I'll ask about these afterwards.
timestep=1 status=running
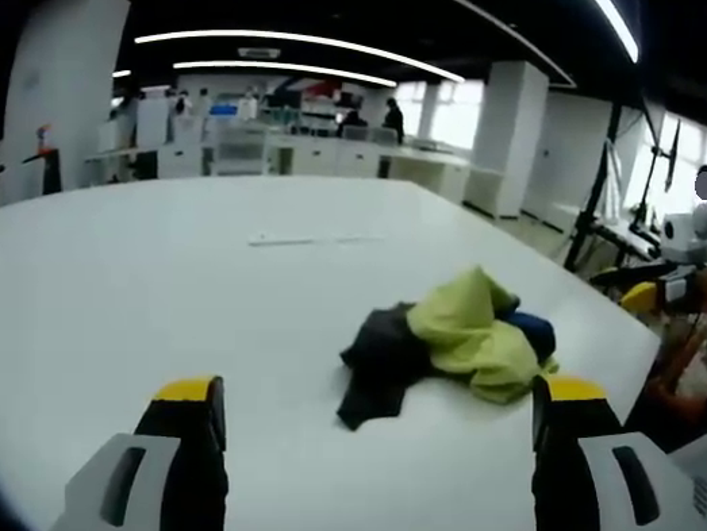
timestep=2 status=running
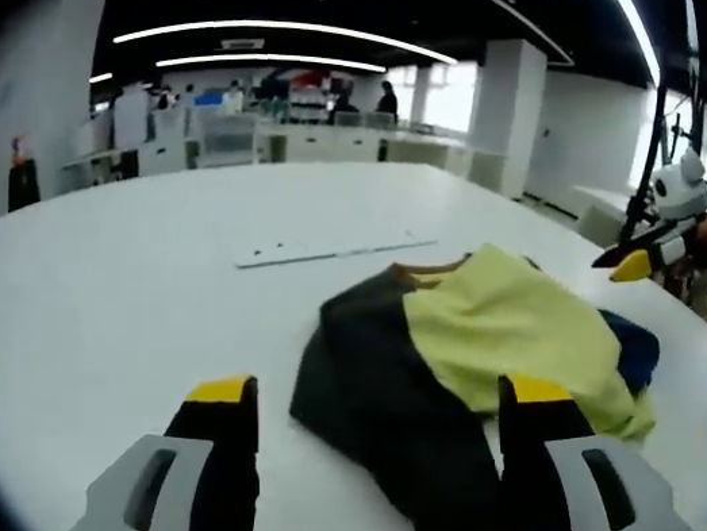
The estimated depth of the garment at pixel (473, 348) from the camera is nineteen centimetres.
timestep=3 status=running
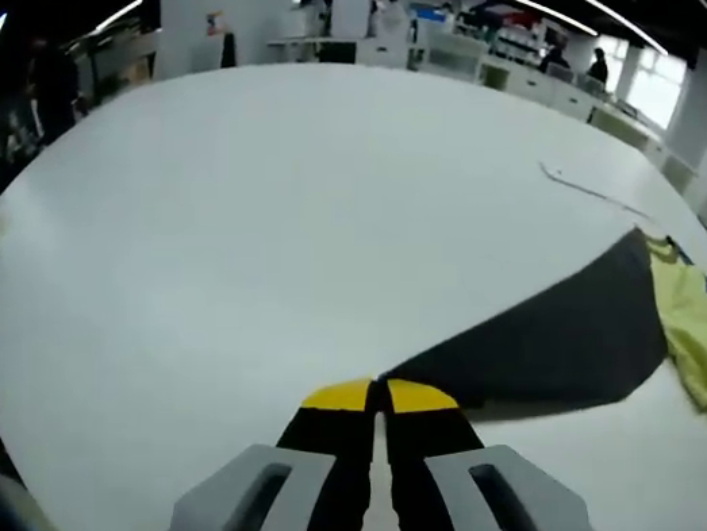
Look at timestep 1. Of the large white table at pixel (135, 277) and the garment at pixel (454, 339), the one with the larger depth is the large white table.
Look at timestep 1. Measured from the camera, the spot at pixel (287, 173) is two hundred thirty-seven centimetres away.
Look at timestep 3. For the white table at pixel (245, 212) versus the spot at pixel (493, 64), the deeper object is the spot at pixel (493, 64).
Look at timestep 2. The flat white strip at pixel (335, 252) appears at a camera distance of thirty-seven centimetres.
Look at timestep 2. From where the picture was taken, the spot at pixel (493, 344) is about nineteen centimetres away.
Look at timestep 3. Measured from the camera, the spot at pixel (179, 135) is forty-one centimetres away.
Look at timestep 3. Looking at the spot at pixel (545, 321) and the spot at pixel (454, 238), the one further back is the spot at pixel (454, 238).
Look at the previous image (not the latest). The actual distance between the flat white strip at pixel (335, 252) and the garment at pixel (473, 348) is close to twenty-two centimetres.
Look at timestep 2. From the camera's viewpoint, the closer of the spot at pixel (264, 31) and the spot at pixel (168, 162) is the spot at pixel (168, 162).
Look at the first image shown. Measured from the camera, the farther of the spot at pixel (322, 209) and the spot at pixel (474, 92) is the spot at pixel (474, 92).
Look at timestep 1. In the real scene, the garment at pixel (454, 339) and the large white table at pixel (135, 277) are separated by forty-seven centimetres, point to point.
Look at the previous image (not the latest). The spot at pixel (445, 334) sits twenty-one centimetres from the camera.
